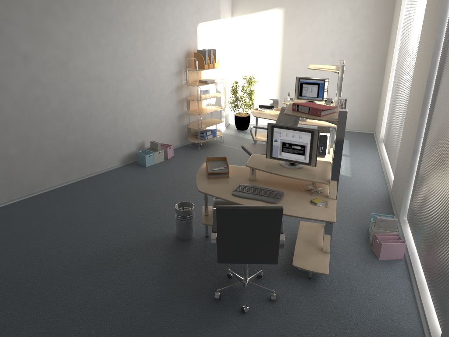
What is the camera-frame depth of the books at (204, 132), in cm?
713.9
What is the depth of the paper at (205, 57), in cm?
661.3
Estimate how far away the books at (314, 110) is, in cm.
360.9
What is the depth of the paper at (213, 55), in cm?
677.8
